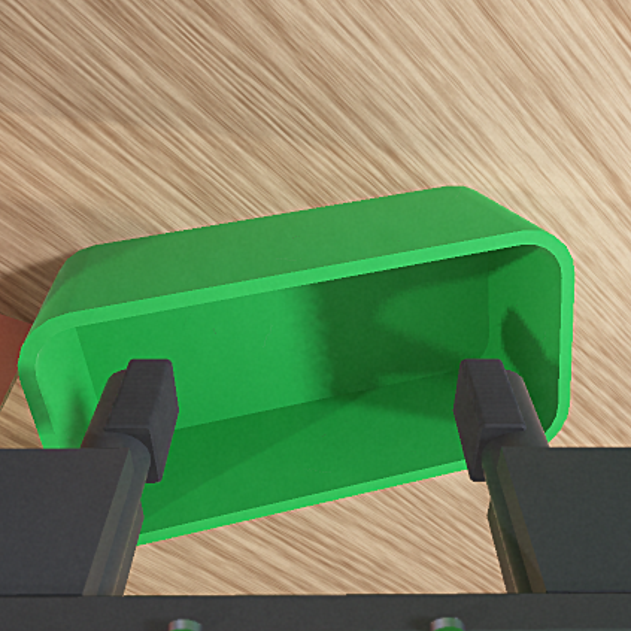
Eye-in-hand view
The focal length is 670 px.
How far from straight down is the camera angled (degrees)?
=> approximately 26°
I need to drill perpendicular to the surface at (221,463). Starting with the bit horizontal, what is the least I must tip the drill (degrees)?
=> approximately 0°
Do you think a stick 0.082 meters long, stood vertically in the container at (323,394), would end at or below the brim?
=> nope
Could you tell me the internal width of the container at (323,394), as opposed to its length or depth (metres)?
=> approximately 0.062 meters
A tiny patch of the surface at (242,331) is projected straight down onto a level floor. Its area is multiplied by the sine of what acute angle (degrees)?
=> approximately 90°
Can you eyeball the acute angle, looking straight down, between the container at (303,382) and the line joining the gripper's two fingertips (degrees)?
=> approximately 7°
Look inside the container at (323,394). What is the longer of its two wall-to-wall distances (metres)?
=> approximately 0.131 meters
